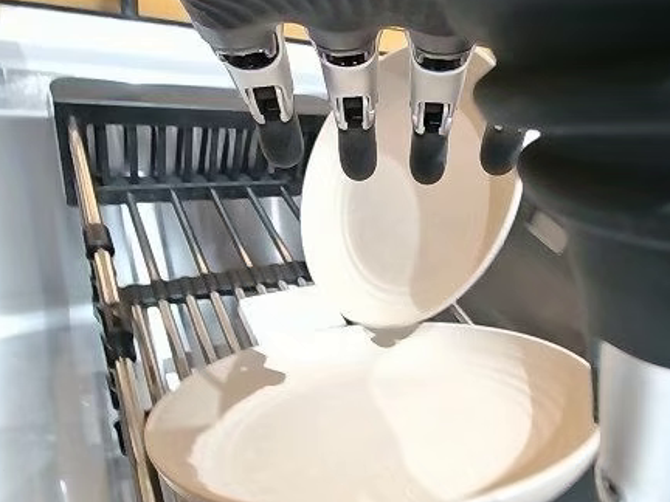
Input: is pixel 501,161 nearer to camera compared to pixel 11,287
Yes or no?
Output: yes
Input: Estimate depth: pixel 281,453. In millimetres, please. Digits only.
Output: 227
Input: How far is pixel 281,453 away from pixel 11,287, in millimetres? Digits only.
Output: 344
